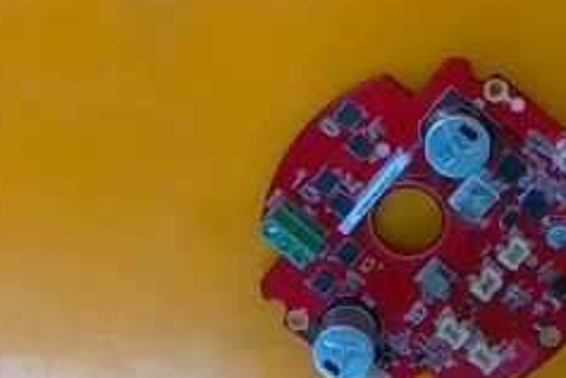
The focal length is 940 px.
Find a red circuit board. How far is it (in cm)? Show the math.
Pixel: (509, 264)
Edge pixels: (373, 313), (538, 108)
Size in the image = √((538 - 373)² + (313 - 108)²) = 263 px
Physical size ≈ 7.2 cm
Distance from the camera = focal length · physical size / size in the image = 940 · 7.2 / 263 = 25.7 cm
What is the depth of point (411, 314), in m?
0.257
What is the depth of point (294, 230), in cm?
24.8
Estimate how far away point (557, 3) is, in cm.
24.7
